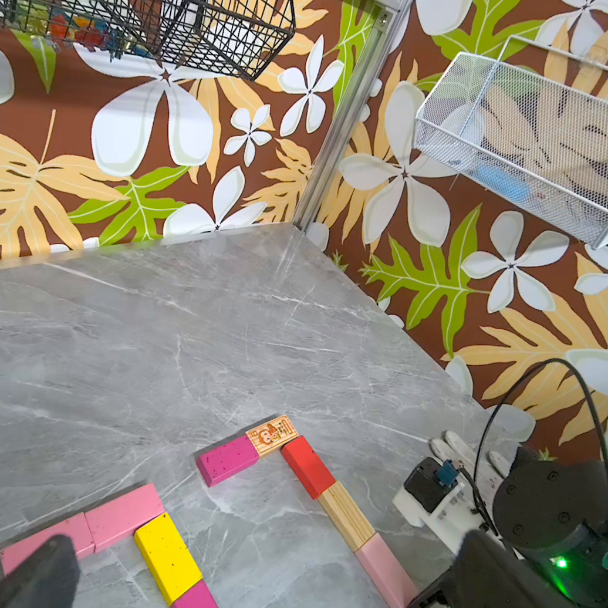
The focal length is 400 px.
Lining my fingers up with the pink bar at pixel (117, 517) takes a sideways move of 125 millimetres to the left.
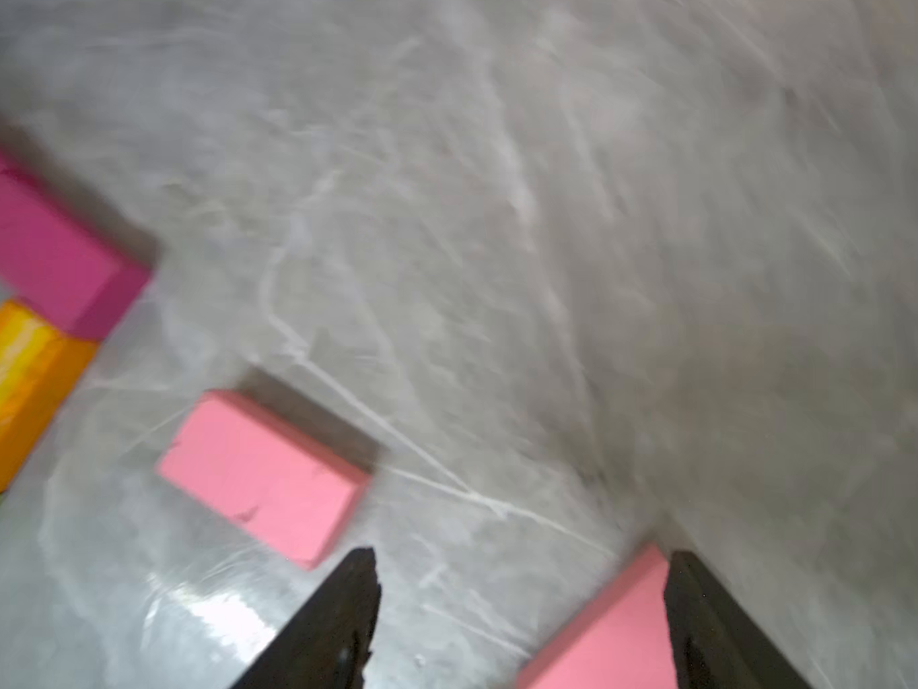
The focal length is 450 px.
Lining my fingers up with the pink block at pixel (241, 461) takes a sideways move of 93 millimetres to the left.
